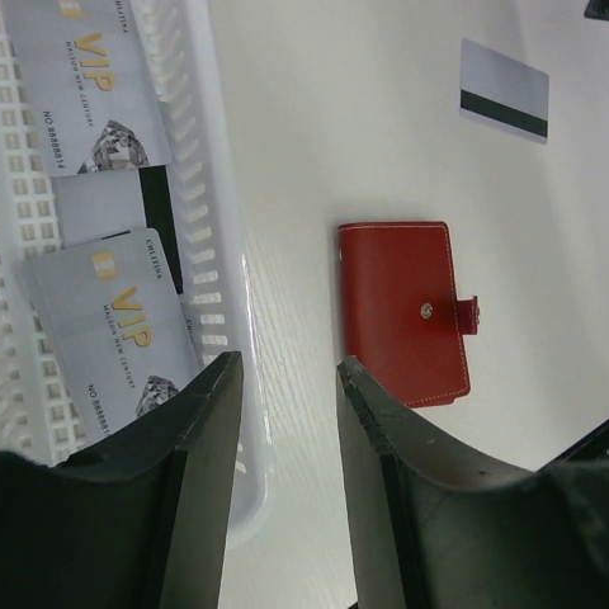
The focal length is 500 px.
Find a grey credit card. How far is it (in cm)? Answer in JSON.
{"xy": [78, 47], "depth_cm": 21.3}
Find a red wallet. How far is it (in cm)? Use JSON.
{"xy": [407, 322], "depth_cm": 27.7}
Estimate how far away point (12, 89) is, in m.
0.202
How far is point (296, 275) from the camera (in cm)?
26.3
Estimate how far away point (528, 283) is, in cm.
34.2
